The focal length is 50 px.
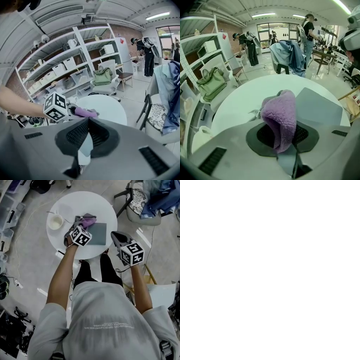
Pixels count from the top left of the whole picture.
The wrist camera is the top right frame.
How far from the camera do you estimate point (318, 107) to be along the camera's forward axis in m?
0.107

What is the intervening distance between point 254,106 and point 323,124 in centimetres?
20.1

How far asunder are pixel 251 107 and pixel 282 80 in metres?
0.167

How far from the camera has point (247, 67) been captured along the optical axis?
234.7 centimetres

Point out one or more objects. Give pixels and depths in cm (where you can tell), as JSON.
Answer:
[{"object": "cloth", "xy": [279, 118]}, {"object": "notebook", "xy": [318, 105], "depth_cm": 10.9}]

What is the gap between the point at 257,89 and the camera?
232 millimetres

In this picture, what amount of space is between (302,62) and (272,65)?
153.3 cm

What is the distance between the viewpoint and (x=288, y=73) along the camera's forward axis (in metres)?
0.451

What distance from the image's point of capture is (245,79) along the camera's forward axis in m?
1.618

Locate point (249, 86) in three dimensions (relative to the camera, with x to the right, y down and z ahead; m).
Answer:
(-0.098, -0.016, 0.255)

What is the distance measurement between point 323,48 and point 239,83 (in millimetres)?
2504

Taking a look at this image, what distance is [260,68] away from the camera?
78.72 inches

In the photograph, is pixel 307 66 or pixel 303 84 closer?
pixel 303 84

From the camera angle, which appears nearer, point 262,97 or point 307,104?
point 307,104

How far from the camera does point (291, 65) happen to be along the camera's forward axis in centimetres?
67.8

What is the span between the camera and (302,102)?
0.132m

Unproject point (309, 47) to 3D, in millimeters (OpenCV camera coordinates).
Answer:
(902, -1048, 891)

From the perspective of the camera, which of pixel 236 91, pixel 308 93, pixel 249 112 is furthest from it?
pixel 236 91
